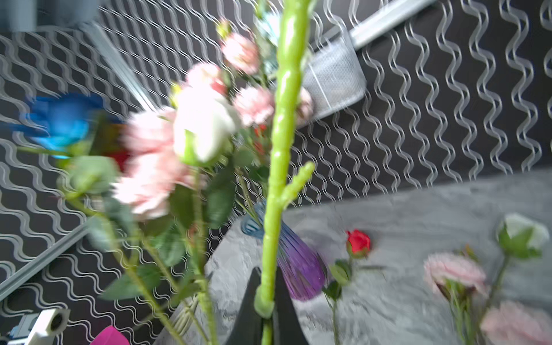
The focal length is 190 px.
Question: So which is further, point (313, 139) or point (472, 222)?
Answer: Point (313, 139)

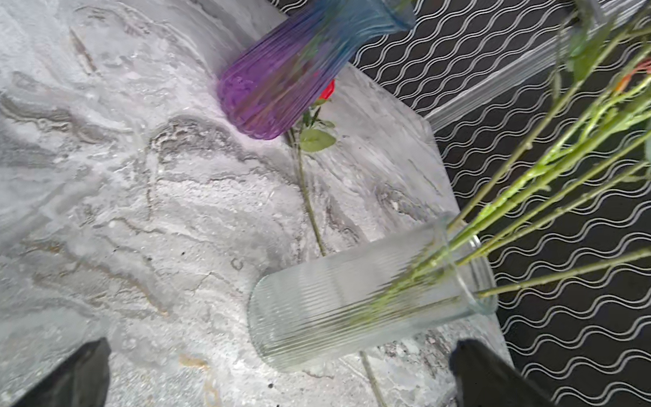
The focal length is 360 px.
Question: So which is further, point (554, 249) or point (258, 359)?
Answer: Point (554, 249)

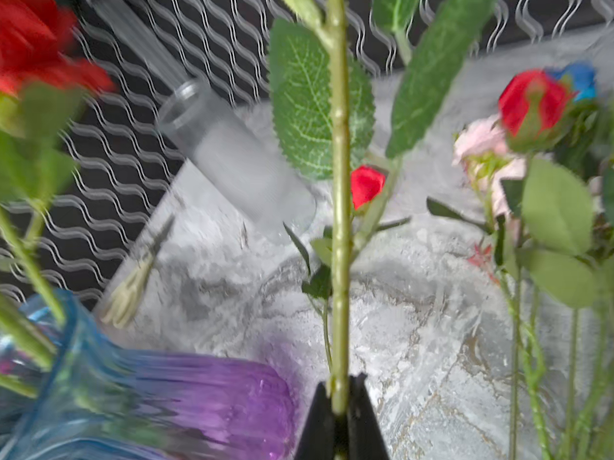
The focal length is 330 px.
Question: So which is further, point (559, 455) or point (235, 71)?
Answer: Point (235, 71)

